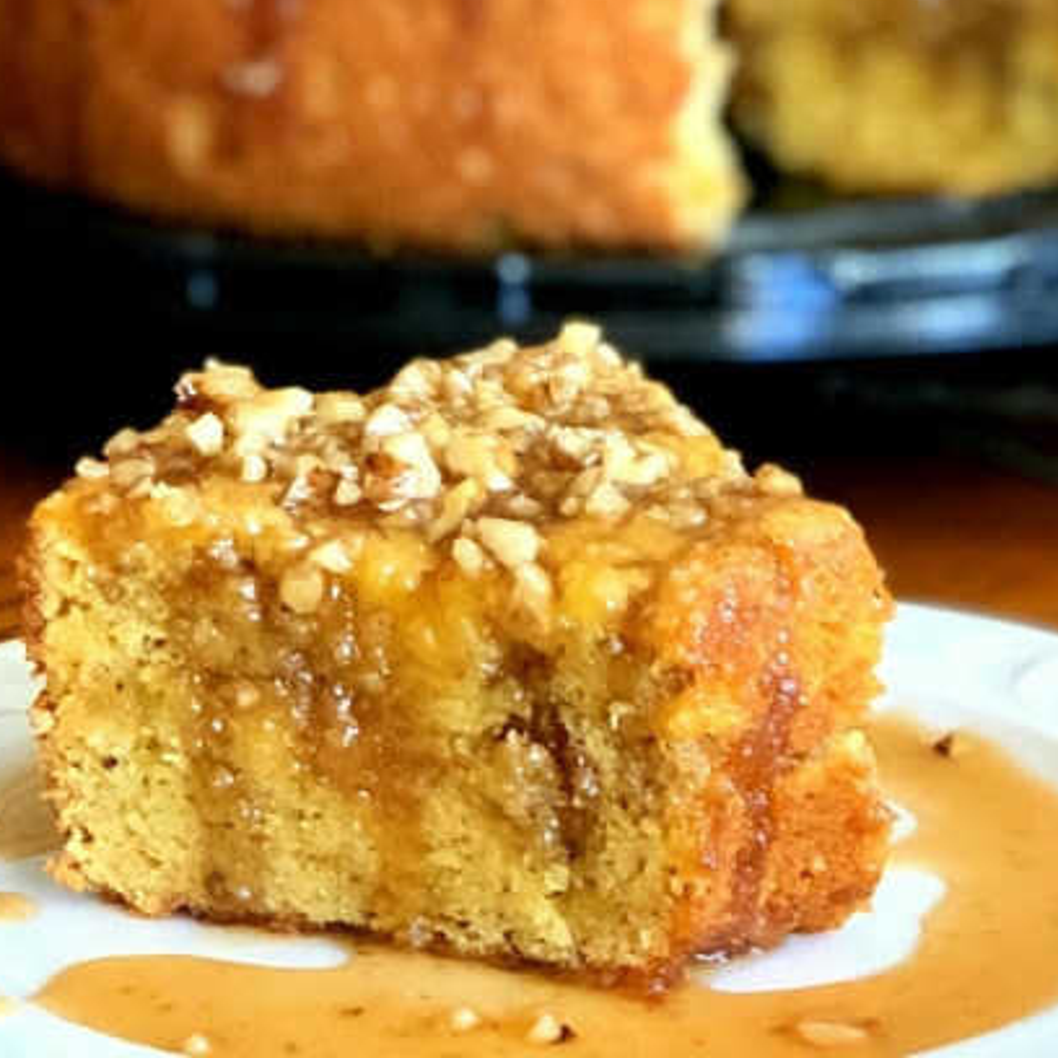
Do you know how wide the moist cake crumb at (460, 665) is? About 8.9 centimetres.
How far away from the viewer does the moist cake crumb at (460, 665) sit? About 45.6 centimetres.
